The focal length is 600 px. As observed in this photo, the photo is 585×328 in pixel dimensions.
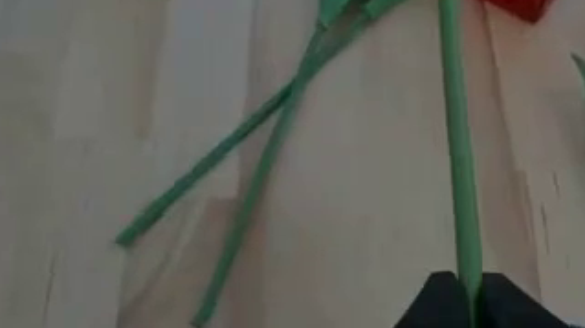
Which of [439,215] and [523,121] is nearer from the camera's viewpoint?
[439,215]

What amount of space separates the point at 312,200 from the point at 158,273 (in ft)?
0.247

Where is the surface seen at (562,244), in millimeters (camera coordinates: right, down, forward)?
(129, 39, 267)

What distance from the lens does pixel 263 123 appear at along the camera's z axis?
31.3cm

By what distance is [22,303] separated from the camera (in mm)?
272

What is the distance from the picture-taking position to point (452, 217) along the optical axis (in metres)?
0.279

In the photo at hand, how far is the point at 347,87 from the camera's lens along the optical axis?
32.3cm

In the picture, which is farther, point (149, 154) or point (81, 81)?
point (81, 81)

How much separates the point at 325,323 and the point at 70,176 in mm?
138

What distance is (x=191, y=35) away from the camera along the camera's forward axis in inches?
13.59

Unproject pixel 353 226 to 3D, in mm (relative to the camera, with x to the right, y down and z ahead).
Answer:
(29, 29, 280)

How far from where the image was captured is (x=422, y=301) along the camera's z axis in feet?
0.287

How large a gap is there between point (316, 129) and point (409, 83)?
0.059 meters

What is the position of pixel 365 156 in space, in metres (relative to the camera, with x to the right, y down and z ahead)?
(0.037, -0.004, 0.299)

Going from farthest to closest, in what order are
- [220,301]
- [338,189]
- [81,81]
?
[81,81] > [338,189] > [220,301]

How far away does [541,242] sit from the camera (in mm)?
268

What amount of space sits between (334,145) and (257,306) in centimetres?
9.0

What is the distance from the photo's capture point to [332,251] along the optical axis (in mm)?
274

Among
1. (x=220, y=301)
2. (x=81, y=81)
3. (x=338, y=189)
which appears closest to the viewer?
(x=220, y=301)

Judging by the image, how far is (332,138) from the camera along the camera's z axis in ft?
1.003

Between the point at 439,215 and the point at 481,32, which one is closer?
the point at 439,215

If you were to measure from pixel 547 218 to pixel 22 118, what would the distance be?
26.1 centimetres

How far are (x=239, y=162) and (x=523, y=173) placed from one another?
0.142 meters
